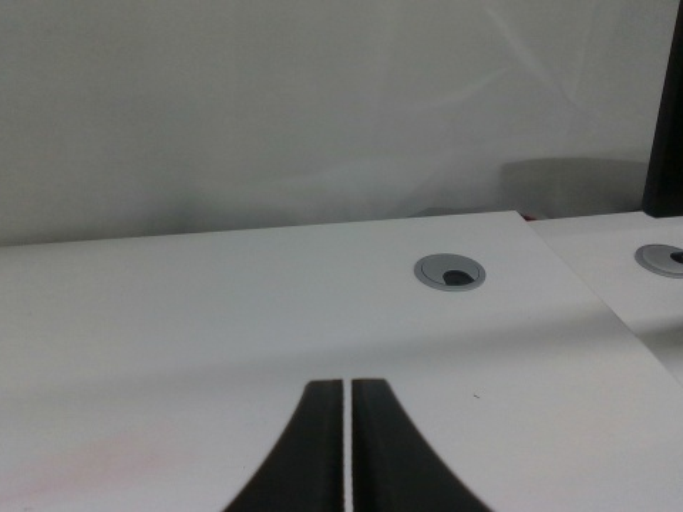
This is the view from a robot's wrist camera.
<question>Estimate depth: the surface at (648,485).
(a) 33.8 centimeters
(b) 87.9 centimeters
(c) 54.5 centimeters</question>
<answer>a</answer>
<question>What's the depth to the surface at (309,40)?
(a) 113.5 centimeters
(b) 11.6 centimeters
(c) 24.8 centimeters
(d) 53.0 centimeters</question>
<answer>d</answer>
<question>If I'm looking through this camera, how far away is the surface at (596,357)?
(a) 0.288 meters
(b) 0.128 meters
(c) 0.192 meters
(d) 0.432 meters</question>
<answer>d</answer>
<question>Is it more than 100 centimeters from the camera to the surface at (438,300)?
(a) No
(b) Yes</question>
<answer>a</answer>
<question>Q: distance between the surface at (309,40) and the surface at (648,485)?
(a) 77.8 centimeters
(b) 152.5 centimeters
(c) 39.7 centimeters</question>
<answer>c</answer>
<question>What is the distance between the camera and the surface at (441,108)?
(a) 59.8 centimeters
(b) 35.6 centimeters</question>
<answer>a</answer>
